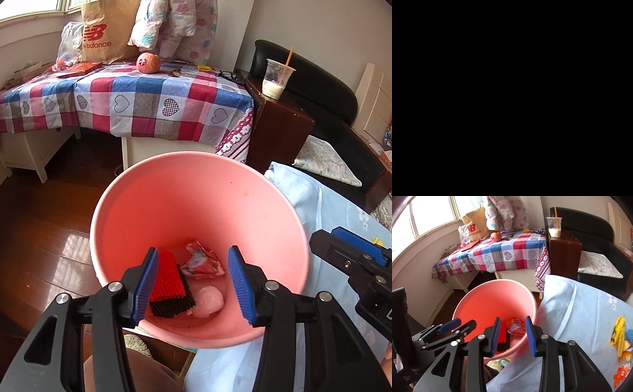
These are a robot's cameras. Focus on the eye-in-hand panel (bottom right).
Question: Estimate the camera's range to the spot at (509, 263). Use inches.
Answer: Its depth is about 23.1 in.

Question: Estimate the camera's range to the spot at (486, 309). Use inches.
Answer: Its depth is about 12.8 in.

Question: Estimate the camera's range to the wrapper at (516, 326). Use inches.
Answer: Its depth is about 14.1 in.

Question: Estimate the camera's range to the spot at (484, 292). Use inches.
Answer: Its depth is about 11.6 in.

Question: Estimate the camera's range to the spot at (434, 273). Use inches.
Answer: Its depth is about 33.8 in.

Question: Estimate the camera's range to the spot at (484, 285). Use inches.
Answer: Its depth is about 11.2 in.

